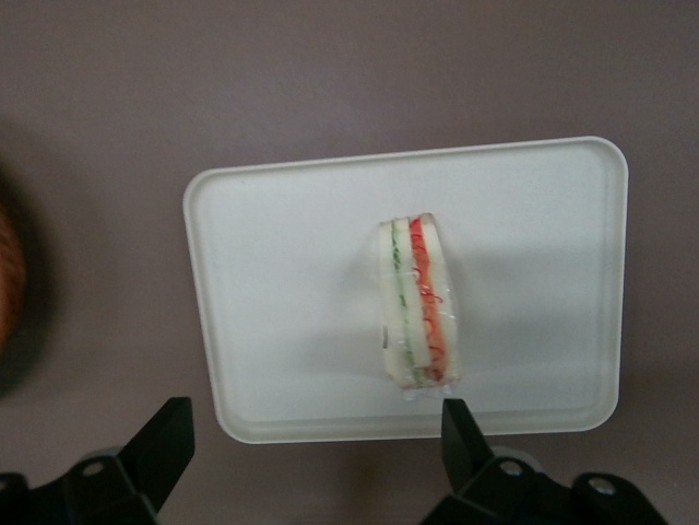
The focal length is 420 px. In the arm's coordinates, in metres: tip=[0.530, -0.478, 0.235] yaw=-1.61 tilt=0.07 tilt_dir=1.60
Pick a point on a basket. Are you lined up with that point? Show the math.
Basket: at (9, 273)
Where the gripper would land: (355, 282)
Gap right in the image ≈ -0.294 m
Gap up in the image ≈ 0.015 m
Image right, in the arm's axes = (cos(yaw), sin(yaw)) = (cos(-1.61), sin(-1.61)) = (-0.039, -0.999)
Image up, in the arm's axes = (-sin(yaw), cos(yaw)) = (0.999, -0.039)
Move = gap right × image right + gap up × image up = -0.294 × (-0.039, -0.999) + 0.015 × (0.999, -0.039) = (0.026, 0.293) m
Target = tip + move = (0.530, -0.478) + (0.026, 0.293) = (0.556, -0.185) m
Distance to move = √(0.026² + 0.293²) = 0.294 m
Lined up (within 0.02 m)? 0.294 ≥ 0.02, so no
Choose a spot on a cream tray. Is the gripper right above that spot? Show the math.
Cream tray: at (284, 273)
Where the gripper would land: (355, 282)
Gap right in the image ≈ -0.065 m
Gap up in the image ≈ 0.008 m
Image right, in the arm's axes = (cos(yaw), sin(yaw)) = (cos(-1.61), sin(-1.61)) = (-0.039, -0.999)
Image up, in the arm's axes = (-sin(yaw), cos(yaw)) = (0.999, -0.039)
Move = gap right × image right + gap up × image up = -0.065 × (-0.039, -0.999) + 0.008 × (0.999, -0.039) = (0.011, 0.065) m
Target = tip + move = (0.530, -0.478) + (0.011, 0.065) = (0.541, -0.413) m
Distance to move = √(0.011² + 0.065²) = 0.066 m
Lined up (within 0.02 m)? 0.066 ≥ 0.02, so no
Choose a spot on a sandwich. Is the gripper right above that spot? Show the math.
Sandwich: at (415, 301)
Where the gripper would land: (355, 282)
Gap right in the image ≈ 0.049 m
Gap up in the image ≈ 0.000 m
Image right, in the arm's axes = (cos(yaw), sin(yaw)) = (cos(-1.61), sin(-1.61)) = (-0.039, -0.999)
Image up, in the arm's axes = (-sin(yaw), cos(yaw)) = (0.999, -0.039)
Move = gap right × image right + gap up × image up = 0.049 × (-0.039, -0.999) + 0.000 × (0.999, -0.039) = (-0.002, -0.049) m
Target = tip + move = (0.530, -0.478) + (-0.002, -0.049) = (0.528, -0.527) m
Distance to move = √((-0.002)² + (-0.049)²) = 0.049 m
Lined up (within 0.02 m)? 0.049 ≥ 0.02, so no
